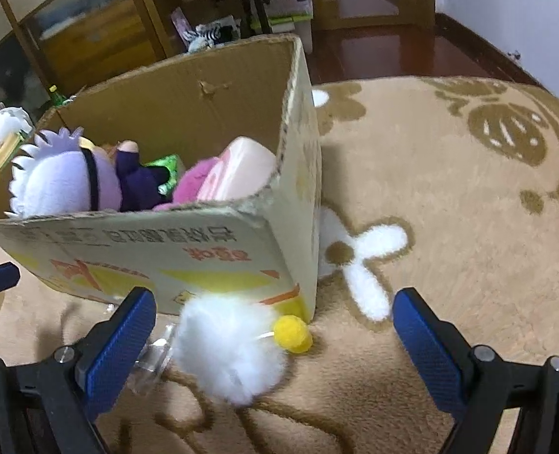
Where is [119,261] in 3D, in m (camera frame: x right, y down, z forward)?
(-0.076, 0.017, 0.129)

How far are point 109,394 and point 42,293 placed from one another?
0.801ft

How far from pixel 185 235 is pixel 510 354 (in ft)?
0.594

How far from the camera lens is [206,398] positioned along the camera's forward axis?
15.4 centimetres

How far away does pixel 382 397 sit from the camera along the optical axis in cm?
13.5

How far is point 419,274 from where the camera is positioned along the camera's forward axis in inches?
6.64

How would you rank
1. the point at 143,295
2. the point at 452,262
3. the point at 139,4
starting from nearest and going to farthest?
the point at 143,295, the point at 452,262, the point at 139,4

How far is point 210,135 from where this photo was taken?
23.3 centimetres

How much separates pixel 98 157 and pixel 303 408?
180 mm

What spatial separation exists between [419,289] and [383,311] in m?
0.026

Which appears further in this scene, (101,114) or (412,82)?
(412,82)

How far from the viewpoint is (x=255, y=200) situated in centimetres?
8.5

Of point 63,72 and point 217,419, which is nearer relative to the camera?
point 217,419

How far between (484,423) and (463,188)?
0.622 ft

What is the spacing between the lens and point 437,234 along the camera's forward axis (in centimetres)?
18.0

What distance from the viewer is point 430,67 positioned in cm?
116.3

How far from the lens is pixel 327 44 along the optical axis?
56.34 inches

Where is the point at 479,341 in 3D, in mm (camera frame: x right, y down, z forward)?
(113, 67, 135)

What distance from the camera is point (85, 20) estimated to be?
3.057ft

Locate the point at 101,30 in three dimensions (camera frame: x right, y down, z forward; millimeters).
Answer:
(-818, -884, 986)

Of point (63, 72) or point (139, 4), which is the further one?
point (63, 72)

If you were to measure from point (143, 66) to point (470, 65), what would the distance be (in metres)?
1.596

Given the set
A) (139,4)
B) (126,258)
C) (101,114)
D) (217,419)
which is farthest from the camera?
(139,4)
